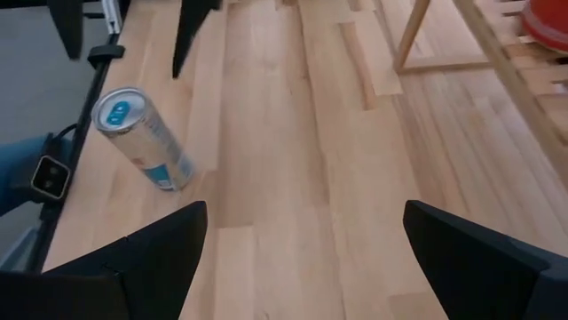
- the red aluminium can offset above or below gripper aim (wrist camera) (inches; count up as positive): +3
- left or right from the gripper to the can lid: left
- distance camera to the red aluminium can (inches): 8
- remaining end effector advance to the can lid (inches): 6
- left or right from the gripper to the red aluminium can: right
